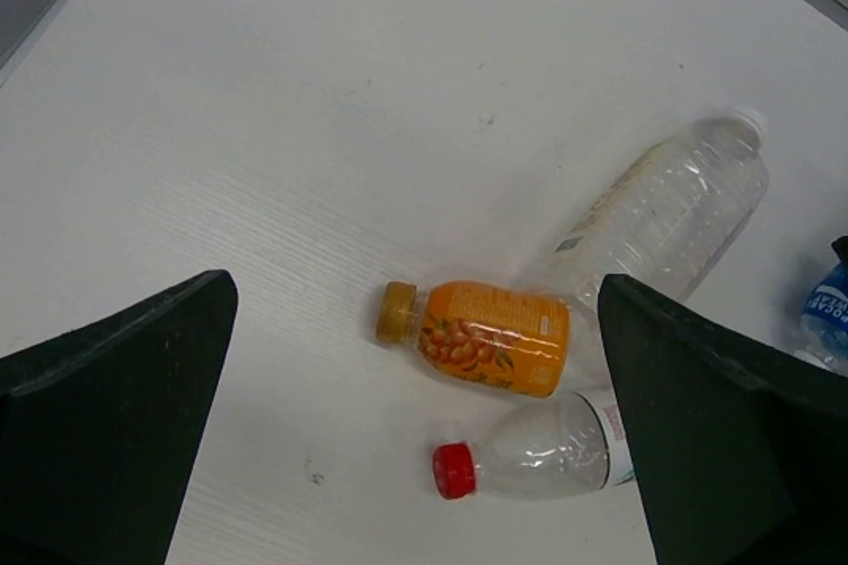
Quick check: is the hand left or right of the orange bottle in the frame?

left

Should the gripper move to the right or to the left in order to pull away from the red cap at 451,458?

left

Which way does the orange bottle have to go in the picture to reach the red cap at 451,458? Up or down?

down

